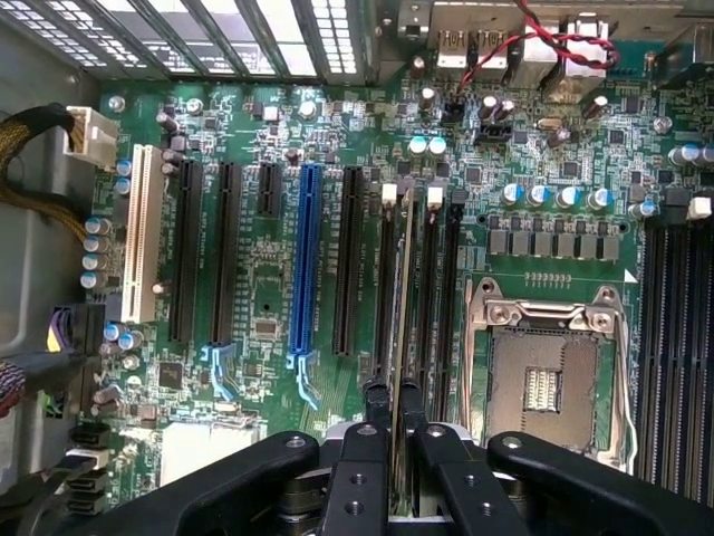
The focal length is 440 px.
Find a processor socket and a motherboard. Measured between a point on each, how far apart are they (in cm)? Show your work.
Processor socket: pixel (547, 380), depth: about 20.6 cm
Motherboard: pixel (268, 290), depth: about 21.9 cm
Gap across the image: about 14.0 cm
Depth gap = 21.9 - 20.6 = 1.3 cm
Straight-line distance = sqrt(gap across the image^2 + depth gap^2) = sqrt(14.0^2 + 1.3^2) = 14.1 cm
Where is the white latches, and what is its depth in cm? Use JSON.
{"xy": [388, 192], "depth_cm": 19.7}
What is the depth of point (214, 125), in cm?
22.1
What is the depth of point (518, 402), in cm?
20.7
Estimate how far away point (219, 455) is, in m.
0.209
